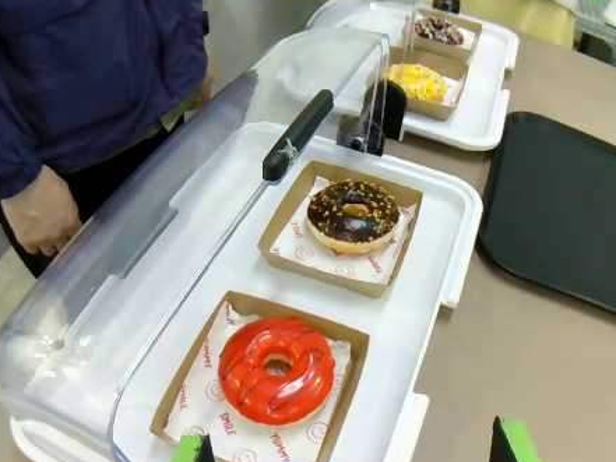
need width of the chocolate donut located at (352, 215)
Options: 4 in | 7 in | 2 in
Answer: 4 in
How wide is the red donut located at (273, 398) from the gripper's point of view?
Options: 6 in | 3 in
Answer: 3 in
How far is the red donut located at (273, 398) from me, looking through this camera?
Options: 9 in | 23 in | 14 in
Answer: 14 in
